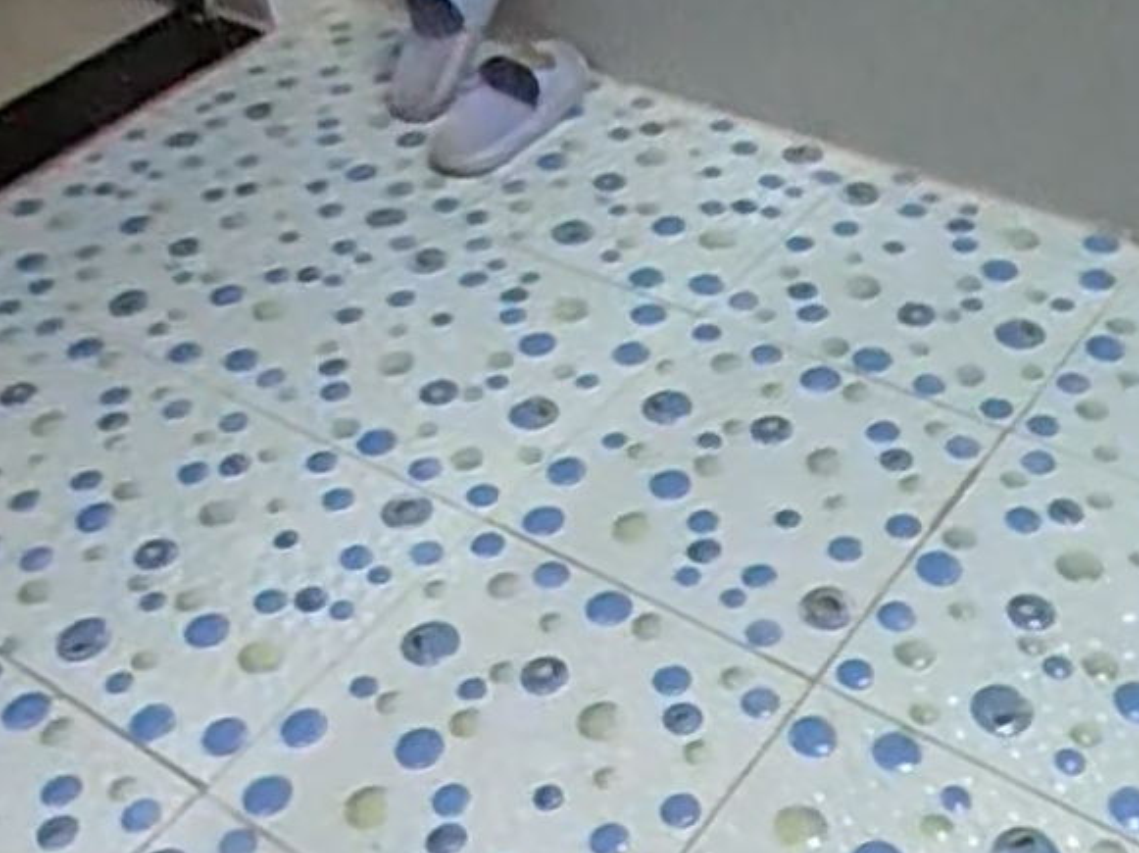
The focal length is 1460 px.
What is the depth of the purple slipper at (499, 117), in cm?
151.0
